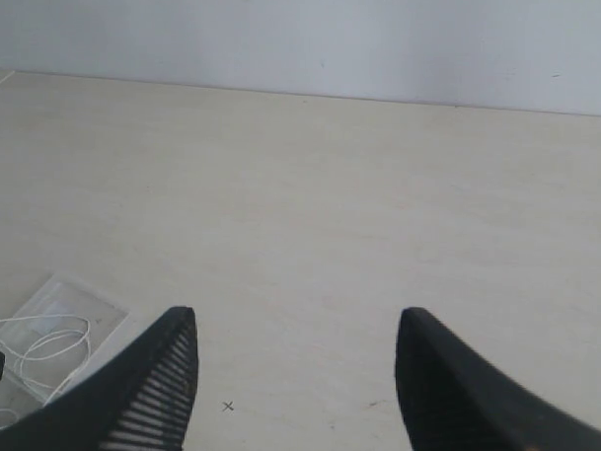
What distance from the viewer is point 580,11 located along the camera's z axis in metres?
0.426

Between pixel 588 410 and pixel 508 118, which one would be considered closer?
pixel 588 410

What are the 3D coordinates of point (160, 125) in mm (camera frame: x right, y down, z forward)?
(-194, -138, 668)

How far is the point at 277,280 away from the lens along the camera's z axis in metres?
0.457

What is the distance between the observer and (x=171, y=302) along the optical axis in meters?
0.463

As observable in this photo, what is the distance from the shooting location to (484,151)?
51.0 cm

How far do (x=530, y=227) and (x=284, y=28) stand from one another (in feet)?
1.151

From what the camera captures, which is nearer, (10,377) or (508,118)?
(10,377)

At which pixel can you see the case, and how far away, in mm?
(81, 298), 487 mm

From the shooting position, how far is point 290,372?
15.52 inches

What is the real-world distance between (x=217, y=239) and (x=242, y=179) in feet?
0.293

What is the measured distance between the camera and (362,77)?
0.581m

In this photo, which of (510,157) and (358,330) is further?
(510,157)

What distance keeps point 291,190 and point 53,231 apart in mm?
280

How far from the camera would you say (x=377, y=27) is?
1.712ft

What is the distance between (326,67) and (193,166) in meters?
0.202

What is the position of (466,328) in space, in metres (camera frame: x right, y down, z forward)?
(0.130, 0.080, 0.387)

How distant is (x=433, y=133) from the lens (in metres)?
0.545
